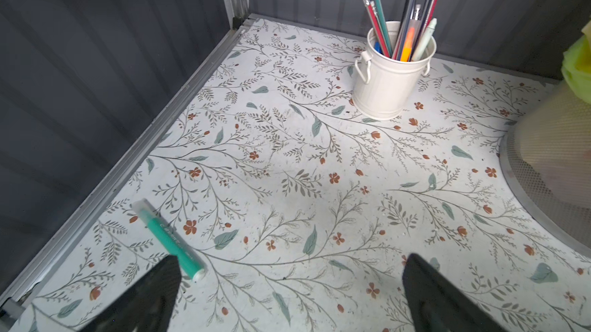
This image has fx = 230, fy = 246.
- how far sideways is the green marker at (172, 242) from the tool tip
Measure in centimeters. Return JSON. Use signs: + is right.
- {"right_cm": -14.6}
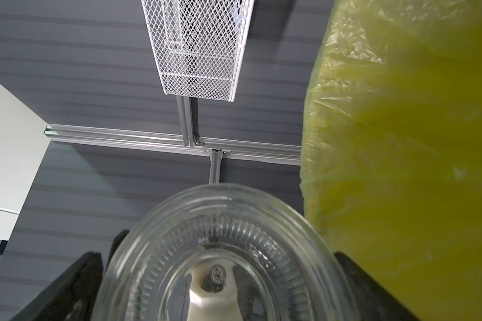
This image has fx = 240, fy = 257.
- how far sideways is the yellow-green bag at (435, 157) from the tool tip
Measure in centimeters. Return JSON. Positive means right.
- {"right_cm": 15.7}
